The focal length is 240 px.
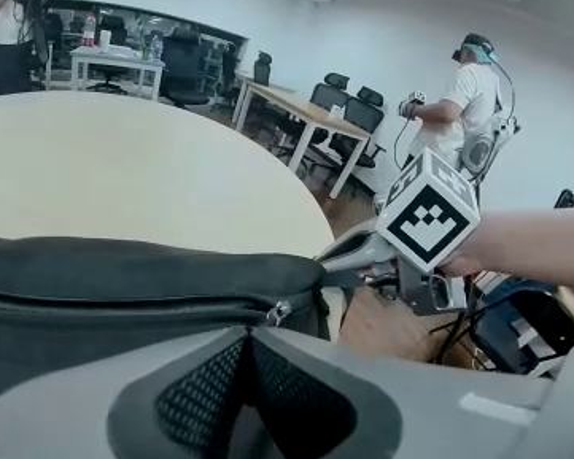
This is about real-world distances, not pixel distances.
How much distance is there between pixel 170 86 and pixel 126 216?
2.563 m

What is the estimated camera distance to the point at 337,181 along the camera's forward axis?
238.0 cm

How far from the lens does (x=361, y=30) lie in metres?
2.683

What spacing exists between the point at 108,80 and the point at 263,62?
7.436 feet

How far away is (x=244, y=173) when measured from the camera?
48.8cm

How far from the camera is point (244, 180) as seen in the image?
0.468 meters

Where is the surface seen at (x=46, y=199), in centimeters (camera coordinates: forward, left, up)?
(22.3, 31.7, 3.5)

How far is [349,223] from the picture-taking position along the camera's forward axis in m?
2.252

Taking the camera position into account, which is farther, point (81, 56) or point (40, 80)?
point (40, 80)

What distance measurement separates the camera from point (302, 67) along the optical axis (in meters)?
3.575

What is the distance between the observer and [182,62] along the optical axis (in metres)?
2.116

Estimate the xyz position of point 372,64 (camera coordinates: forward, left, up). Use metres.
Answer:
(2.692, -1.186, 2.114)

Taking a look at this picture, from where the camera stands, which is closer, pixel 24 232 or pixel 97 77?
pixel 24 232

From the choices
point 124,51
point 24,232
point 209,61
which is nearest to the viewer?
point 24,232

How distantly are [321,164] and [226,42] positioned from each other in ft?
9.148

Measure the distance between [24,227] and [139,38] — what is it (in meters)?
4.202

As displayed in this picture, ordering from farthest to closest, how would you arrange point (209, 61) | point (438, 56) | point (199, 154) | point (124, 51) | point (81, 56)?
point (209, 61)
point (438, 56)
point (124, 51)
point (81, 56)
point (199, 154)

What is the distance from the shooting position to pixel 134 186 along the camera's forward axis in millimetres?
321

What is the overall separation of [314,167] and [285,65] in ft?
7.903

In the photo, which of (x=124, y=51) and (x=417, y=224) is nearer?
(x=417, y=224)

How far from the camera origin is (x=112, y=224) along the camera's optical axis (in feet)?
0.827

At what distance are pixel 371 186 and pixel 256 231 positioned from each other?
289.0 centimetres

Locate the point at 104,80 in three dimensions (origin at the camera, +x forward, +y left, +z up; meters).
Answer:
(2.540, 2.671, 2.237)
